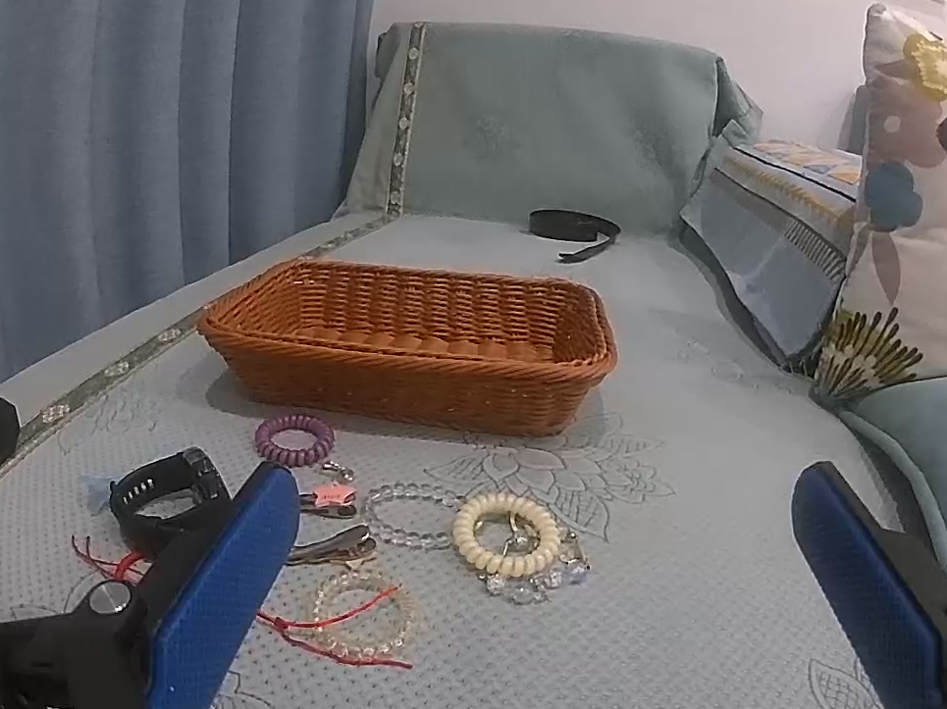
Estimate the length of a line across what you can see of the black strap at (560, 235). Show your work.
True size: about 16.6 cm
Edges: (530, 232), (614, 242)
Size in the image = sqrt((614 - 530)^2 + (242 - 232)^2) = 85 px
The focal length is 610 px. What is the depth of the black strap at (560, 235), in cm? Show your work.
Depth = focal length * true size / size in the image = 610 * 16.6 / 85 = 119.1 cm
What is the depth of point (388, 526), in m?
0.30
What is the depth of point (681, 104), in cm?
128.0
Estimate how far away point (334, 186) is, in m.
1.29
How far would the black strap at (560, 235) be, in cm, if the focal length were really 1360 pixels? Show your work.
Depth = focal length * true size / size in the image = 1360 * 16.6 / 85 = 265.6 cm
